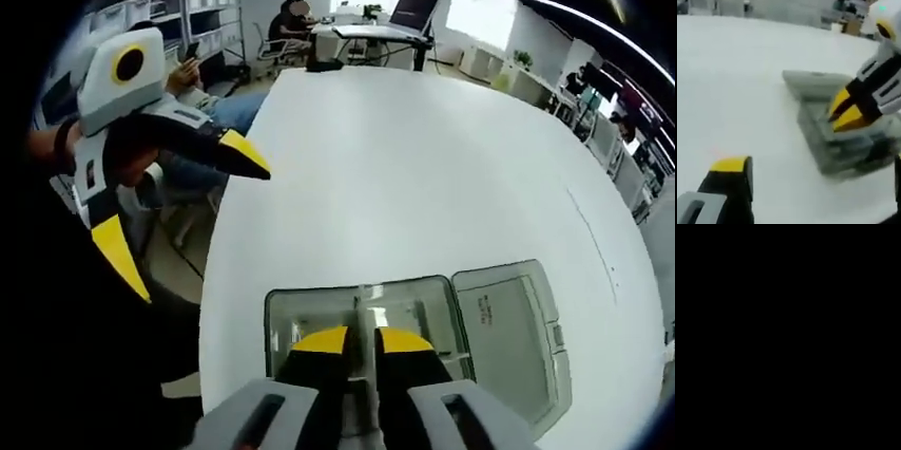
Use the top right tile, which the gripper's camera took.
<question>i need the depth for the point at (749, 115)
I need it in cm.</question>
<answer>roughly 27.7 centimeters</answer>
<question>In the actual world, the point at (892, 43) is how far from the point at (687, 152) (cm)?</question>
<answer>roughly 27.8 centimeters</answer>
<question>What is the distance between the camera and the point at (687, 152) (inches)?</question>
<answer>roughly 7.6 inches</answer>
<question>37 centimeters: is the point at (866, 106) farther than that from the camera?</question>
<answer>nope</answer>
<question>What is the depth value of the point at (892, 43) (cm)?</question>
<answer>roughly 14.2 centimeters</answer>
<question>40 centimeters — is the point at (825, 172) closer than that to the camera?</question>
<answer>yep</answer>
